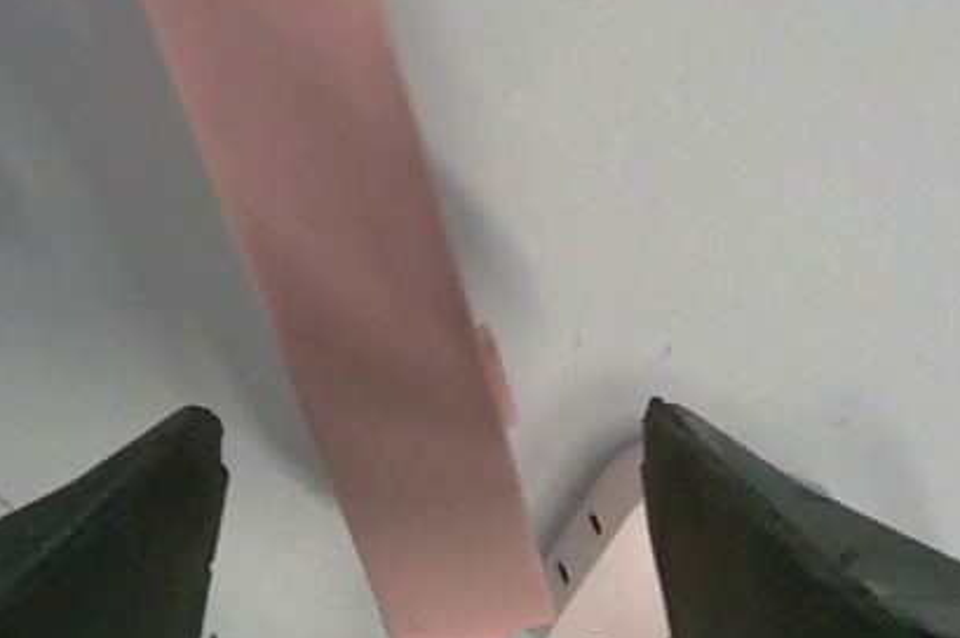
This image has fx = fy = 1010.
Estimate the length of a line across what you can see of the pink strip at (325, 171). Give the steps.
True span ≈ 2.5 cm
Opposite edges: (228, 210), (418, 136)
Span in the image = sqrt((418 - 228)^2 + (210 - 136)^2) = 204 px
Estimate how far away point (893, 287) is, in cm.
19.7
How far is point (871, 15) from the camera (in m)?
0.174
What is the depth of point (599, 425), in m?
0.199
